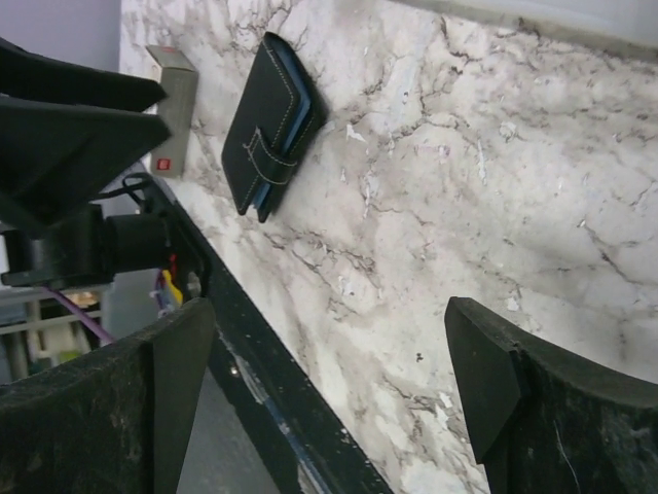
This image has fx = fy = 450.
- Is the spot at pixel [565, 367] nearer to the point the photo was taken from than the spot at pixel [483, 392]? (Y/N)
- Y.
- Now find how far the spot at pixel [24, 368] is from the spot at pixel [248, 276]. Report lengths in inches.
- Approximately 96.9 inches.
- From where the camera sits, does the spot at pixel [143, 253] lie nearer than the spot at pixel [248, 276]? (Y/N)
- N.
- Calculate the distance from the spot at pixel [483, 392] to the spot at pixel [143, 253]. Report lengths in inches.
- Approximately 17.4 inches.
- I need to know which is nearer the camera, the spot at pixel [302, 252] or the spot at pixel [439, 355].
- The spot at pixel [439, 355].
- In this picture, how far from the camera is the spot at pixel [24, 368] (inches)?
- Approximately 89.7 inches.
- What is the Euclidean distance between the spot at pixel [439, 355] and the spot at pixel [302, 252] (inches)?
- Approximately 5.0 inches.
